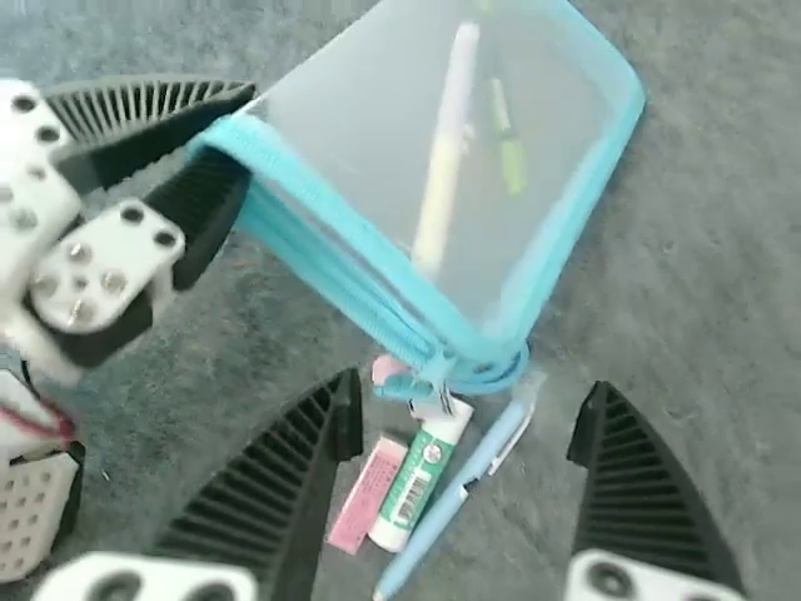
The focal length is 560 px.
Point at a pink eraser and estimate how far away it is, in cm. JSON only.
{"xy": [359, 495], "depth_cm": 27.8}
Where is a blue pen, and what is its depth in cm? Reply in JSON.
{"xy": [466, 481], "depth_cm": 29.3}
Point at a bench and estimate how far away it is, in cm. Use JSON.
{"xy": [701, 251], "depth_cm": 31.3}
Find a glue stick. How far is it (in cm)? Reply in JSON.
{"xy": [419, 481], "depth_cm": 27.9}
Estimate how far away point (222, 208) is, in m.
0.177
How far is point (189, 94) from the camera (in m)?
0.196
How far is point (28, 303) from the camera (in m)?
0.138
